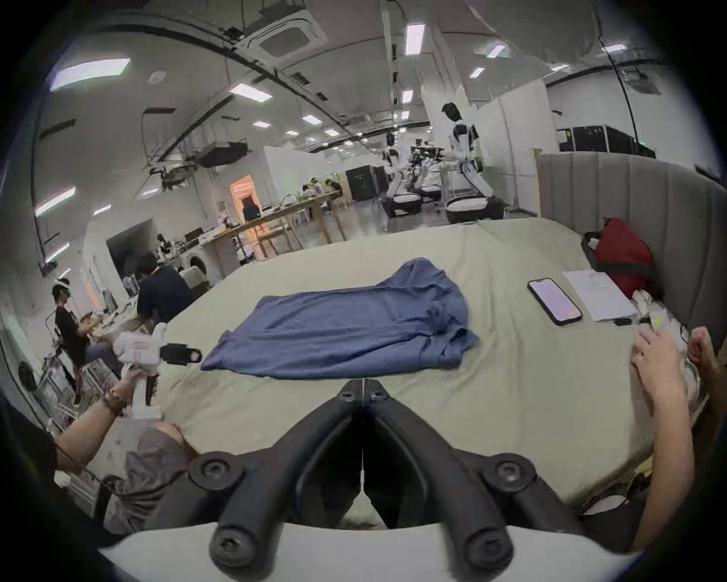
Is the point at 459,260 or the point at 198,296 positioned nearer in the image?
the point at 459,260

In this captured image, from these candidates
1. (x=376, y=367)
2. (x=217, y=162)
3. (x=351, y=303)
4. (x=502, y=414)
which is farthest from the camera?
(x=217, y=162)

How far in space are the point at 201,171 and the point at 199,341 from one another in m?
8.507

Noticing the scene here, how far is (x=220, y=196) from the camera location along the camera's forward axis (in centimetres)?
636.8

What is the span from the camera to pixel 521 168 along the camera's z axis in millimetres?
2129

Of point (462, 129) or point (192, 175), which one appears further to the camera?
point (192, 175)

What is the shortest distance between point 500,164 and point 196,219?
8.821 meters

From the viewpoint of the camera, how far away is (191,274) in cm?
174.5

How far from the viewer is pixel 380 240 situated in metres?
1.083

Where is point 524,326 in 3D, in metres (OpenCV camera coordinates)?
(0.315, 0.069, 0.339)

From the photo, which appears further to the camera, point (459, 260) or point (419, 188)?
point (419, 188)

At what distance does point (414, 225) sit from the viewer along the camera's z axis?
3.020 m

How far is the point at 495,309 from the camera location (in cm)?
40.4

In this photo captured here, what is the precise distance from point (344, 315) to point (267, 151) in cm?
771.9

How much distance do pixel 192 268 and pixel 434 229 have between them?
7.538 ft

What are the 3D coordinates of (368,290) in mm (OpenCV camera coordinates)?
(14, -1, 593)

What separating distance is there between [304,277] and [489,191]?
2363mm

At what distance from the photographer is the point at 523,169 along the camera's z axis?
2.076 metres

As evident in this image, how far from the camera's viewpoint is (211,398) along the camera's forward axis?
355 millimetres

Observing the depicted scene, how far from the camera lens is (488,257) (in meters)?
0.614

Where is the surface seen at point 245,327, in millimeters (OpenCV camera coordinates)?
(-361, 112, 586)

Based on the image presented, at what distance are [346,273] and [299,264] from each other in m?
0.389

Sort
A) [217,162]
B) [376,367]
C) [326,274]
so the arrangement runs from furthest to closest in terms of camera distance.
[217,162], [326,274], [376,367]
